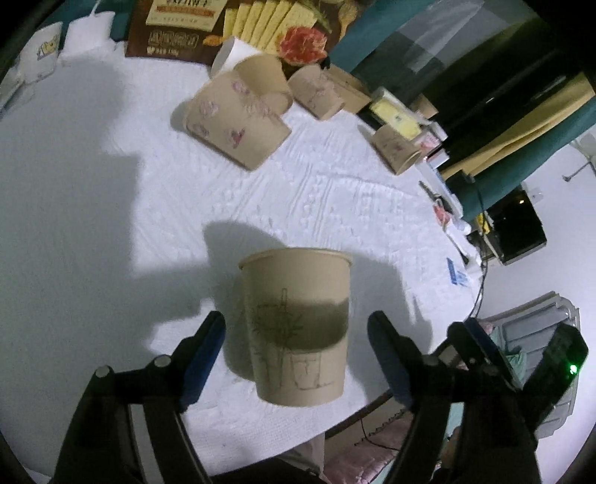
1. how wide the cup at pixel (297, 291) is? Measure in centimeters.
5.3cm
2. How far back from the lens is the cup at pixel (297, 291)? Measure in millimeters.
106mm
